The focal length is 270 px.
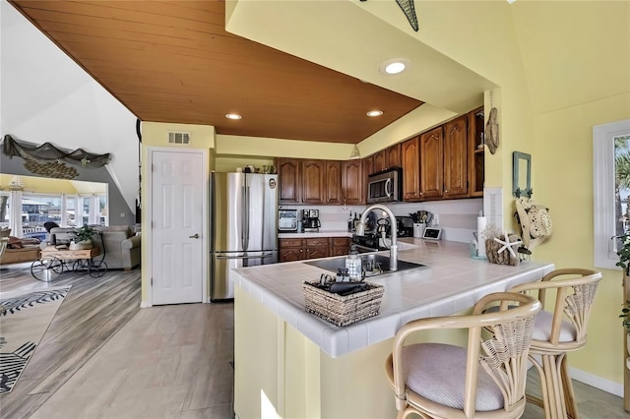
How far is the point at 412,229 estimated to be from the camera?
3660 mm

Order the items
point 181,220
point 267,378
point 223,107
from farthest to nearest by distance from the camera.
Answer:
point 181,220
point 223,107
point 267,378

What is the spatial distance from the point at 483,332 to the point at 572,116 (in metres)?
1.80

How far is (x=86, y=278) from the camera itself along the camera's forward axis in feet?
17.4

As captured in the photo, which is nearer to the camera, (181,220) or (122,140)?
(181,220)

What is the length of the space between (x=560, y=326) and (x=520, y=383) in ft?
1.86

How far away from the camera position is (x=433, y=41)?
56.9 inches

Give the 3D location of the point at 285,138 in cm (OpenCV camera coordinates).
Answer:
(-46, -112, 432)

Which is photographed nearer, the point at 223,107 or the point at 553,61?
the point at 553,61

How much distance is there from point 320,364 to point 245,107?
2.79 metres

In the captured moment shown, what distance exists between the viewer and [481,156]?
238 cm

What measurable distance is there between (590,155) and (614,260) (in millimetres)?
767

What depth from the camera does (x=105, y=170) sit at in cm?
873

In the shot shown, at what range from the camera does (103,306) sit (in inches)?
147

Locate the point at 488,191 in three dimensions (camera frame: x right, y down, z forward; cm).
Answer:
(131, -14, 207)

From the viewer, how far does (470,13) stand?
1.64 meters

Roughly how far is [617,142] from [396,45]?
1.81 m

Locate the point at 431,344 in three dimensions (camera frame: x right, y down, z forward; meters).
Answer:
(0.48, 0.56, 1.13)

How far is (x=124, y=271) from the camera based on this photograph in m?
5.89

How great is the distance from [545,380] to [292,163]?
3826mm

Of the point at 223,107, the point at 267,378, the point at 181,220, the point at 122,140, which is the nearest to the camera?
the point at 267,378

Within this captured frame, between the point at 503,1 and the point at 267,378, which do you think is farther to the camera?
the point at 503,1

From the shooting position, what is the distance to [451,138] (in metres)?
2.64
